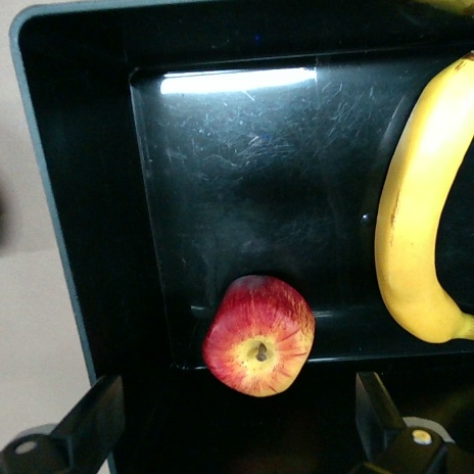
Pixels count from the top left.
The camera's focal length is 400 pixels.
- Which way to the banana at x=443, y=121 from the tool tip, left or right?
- Right
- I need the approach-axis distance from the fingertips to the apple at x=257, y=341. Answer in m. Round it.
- 0.07m
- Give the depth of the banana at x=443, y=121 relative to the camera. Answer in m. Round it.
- 0.22m
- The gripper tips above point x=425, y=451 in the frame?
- Yes
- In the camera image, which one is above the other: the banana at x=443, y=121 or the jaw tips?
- The banana at x=443, y=121
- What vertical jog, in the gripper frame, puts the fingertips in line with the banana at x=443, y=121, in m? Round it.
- 0.12m up
